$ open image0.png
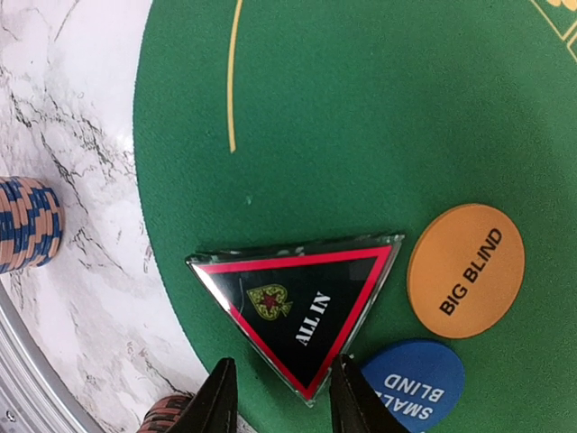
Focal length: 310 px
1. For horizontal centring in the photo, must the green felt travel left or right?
left
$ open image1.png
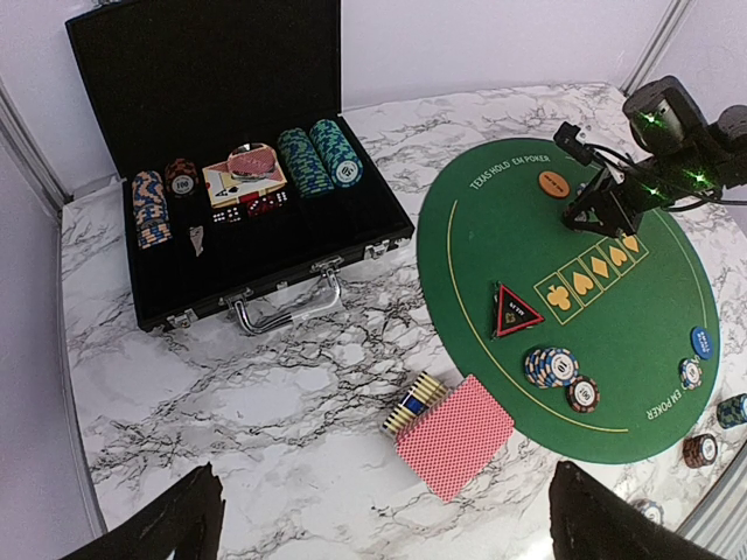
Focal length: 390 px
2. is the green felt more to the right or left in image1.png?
right
